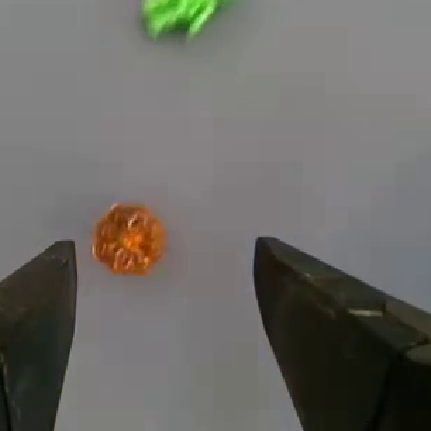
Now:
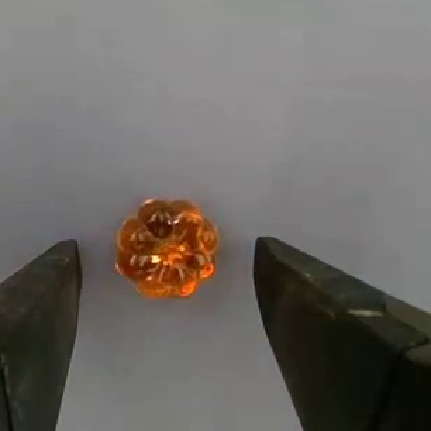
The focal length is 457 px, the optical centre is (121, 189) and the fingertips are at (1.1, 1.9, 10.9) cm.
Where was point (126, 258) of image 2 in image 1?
[99, 246]
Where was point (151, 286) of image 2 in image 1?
[118, 266]
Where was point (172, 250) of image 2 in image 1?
[131, 239]
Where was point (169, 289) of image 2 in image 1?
[132, 268]
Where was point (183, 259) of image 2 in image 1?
[140, 247]
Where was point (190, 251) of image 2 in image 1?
[145, 240]
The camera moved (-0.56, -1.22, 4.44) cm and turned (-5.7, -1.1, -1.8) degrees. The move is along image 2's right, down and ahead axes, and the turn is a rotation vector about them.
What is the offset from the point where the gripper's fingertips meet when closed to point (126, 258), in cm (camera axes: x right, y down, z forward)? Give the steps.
Match in image 1: (99, 246)
Lens distortion: small
Without the rotation = (99, 246) rotated by (5.7, 1.1, 1.8) degrees = (107, 200)
Disparity in y = 200 - 258 = -58 px
Pixels from centre = 200 - 189 = 11 px
Depth = (focal length * move down - pixels from centre * move ahead) / disparity = (457 * (-1.22) - 11 * 4.44) / (-58) = (-557.54 - 48.84) / (-58) = -606.38 / (-58) = 10.5 cm
Right of the camera = (x - centre x) * depth / focal length = (126 - 121) * 10.5 / 457 = 0.1 cm
Down from the camera = (y - centre y) * depth / focal length = (258 - 189) * 10.5 / 457 = 1.6 cm
Offset = (right, down, depth) - fingertips = (0.1, 1.6, 10.5) - (1.1, 1.9, 10.9) = (-1.0, -0.3, -0.4) cm
Between the fingers? yes
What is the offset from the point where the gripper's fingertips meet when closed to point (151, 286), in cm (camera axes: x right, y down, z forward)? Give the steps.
Match in image 1: (118, 266)
Lens distortion: small
Without the rotation = (118, 266) rotated by (5.7, 1.1, 1.8) degrees = (125, 220)
Disparity in y = 220 - 286 = -66 px
Pixels from centre = 220 - 189 = 31 px
Depth = (focal length * move down - pixels from centre * move ahead) / disparity = (457 * (-1.22) - 31 * 4.44) / (-66) = (-557.54 - 137.64) / (-66) = -695.18 / (-66) = 10.5 cm
Right of the camera = (x - centre x) * depth / focal length = (151 - 121) * 10.5 / 457 = 0.7 cm
Down from the camera = (y - centre y) * depth / focal length = (286 - 189) * 10.5 / 457 = 2.2 cm
Offset = (right, down, depth) - fingertips = (0.7, 2.2, 10.5) - (1.1, 1.9, 10.9) = (-0.4, 0.3, -0.4) cm
Between the fingers? yes
